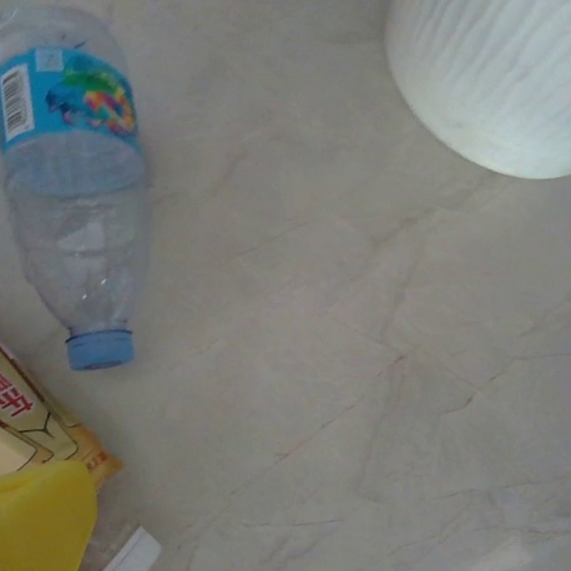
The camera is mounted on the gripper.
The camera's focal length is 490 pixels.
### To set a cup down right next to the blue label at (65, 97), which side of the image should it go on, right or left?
left

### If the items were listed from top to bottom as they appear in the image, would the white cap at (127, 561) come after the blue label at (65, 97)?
yes

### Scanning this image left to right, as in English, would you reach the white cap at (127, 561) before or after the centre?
before

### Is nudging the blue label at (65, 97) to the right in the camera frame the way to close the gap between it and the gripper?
yes

